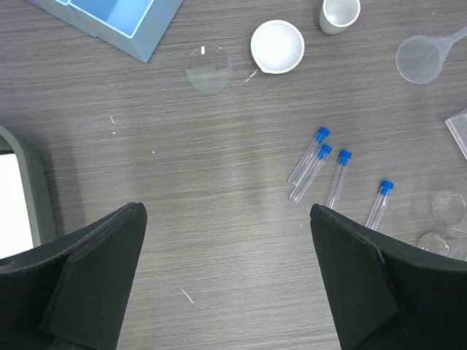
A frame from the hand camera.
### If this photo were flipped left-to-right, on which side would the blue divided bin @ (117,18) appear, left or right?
Right

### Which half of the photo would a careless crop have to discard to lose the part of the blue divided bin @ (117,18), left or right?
Left

